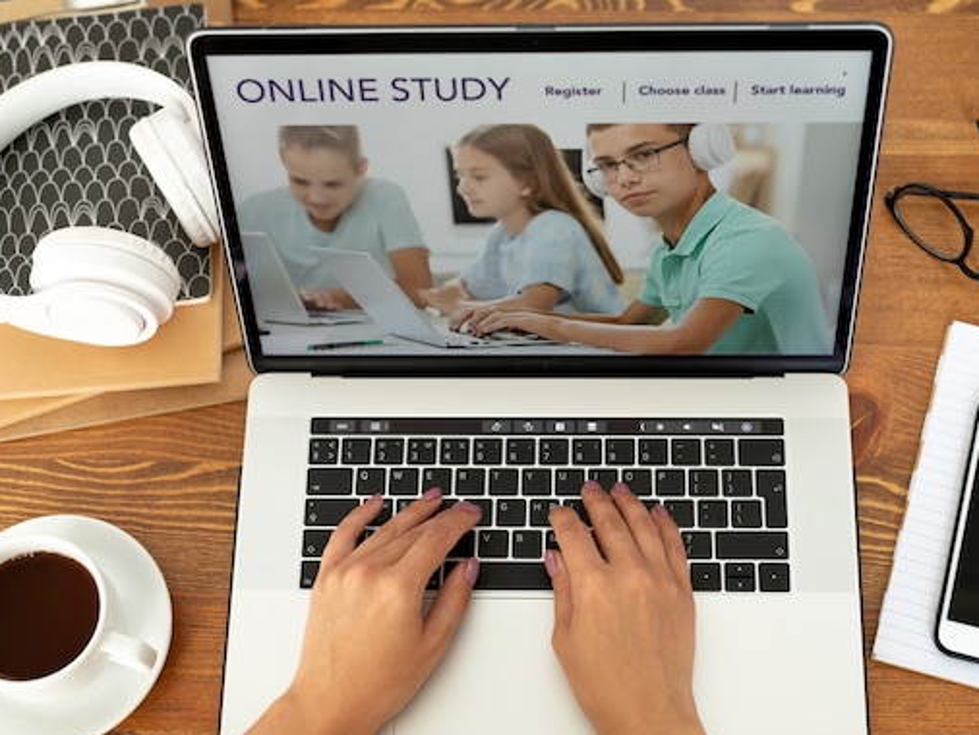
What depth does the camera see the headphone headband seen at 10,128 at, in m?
Roughly 1.009 m from the viewpoint.
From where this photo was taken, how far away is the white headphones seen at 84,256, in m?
That's 0.923 m.
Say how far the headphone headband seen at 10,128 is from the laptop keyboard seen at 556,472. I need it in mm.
I'd say 366 mm.
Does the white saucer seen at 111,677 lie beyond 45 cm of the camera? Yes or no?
Yes.
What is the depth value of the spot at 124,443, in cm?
Around 100.3 cm.
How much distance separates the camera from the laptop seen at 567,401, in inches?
About 38.4 in from the camera.
